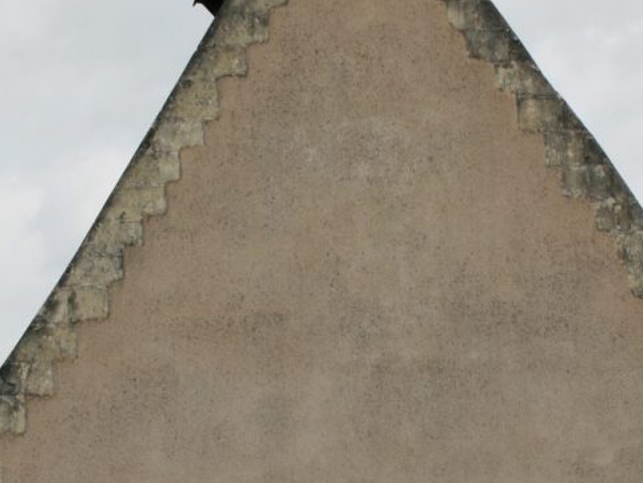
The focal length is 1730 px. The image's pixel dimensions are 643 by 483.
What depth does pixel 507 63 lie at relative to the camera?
10.0 meters

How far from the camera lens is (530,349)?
9614 millimetres

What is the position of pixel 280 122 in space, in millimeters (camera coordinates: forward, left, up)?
(9869, 236, 678)

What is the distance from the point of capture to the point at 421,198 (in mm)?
9833

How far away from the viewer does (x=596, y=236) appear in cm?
977

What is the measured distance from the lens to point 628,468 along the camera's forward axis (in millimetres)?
9491

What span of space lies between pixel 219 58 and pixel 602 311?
260cm

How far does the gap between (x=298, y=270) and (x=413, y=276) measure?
0.65m

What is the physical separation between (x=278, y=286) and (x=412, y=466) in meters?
1.23

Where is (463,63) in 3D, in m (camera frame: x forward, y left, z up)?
(10.04, -0.82, 1.03)

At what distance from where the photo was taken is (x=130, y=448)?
9.29 m

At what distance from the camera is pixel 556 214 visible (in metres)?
9.79

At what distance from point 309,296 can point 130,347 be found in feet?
3.36

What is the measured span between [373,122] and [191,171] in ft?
3.58

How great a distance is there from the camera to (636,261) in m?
9.76

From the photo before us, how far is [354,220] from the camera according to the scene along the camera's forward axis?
9.74 metres

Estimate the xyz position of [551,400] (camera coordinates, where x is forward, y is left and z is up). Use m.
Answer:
(9.55, -1.27, -0.88)

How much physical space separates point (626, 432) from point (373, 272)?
1.66 m
